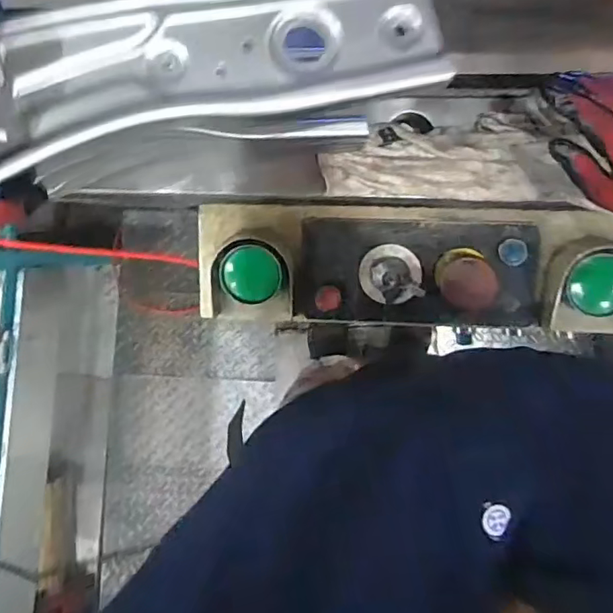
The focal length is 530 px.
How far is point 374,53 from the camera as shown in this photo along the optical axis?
302 millimetres

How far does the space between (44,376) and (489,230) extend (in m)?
0.938

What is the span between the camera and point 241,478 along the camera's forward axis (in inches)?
10.29

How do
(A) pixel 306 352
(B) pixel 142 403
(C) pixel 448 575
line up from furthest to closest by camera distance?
1. (B) pixel 142 403
2. (A) pixel 306 352
3. (C) pixel 448 575

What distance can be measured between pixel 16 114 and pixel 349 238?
408 millimetres

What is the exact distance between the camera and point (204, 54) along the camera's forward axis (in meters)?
0.292

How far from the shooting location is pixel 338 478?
24.9 cm

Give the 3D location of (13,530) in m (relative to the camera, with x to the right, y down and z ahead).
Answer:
(-0.552, 0.402, 1.082)

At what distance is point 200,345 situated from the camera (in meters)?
1.521

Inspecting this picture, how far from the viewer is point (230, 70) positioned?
0.293 m

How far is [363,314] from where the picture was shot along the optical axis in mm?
639

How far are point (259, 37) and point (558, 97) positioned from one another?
0.943ft

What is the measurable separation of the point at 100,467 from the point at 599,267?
1441mm

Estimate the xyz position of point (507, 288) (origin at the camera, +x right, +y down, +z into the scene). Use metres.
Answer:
(0.225, -0.027, 0.612)

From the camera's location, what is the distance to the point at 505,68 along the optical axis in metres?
0.535

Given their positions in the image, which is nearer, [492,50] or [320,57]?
[320,57]

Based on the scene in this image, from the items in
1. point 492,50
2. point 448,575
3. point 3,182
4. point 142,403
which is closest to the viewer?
point 448,575

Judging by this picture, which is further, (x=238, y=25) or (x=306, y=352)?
(x=306, y=352)

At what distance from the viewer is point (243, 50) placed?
0.293 metres

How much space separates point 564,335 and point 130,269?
3.767ft

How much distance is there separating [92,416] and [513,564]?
1.548 m

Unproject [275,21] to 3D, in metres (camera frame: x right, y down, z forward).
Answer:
(-0.019, -0.172, 0.291)

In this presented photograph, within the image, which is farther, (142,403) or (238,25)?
(142,403)
